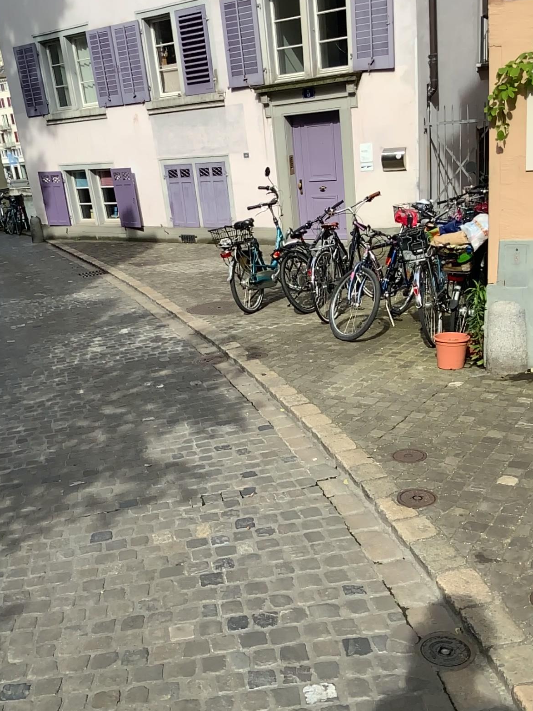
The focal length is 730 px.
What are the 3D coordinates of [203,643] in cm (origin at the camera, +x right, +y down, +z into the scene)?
(-22, 100, 250)

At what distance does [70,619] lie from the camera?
270 centimetres

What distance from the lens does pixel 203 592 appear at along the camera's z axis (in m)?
2.82

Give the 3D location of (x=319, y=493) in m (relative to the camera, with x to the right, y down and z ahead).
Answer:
(0.26, 0.69, 3.60)

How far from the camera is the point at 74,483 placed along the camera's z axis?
12.9ft

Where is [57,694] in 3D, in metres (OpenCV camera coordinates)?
(-0.67, 1.09, 2.30)

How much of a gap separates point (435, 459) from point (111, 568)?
173cm

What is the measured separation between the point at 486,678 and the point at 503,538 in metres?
0.78

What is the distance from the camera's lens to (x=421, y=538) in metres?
3.05

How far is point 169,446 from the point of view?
14.4 ft

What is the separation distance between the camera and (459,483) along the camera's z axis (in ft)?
11.4

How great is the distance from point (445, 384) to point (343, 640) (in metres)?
2.68

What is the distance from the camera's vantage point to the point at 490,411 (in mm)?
4332

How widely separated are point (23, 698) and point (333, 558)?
1.31m

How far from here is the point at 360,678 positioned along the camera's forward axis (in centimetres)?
229

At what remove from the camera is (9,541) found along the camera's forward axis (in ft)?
10.9
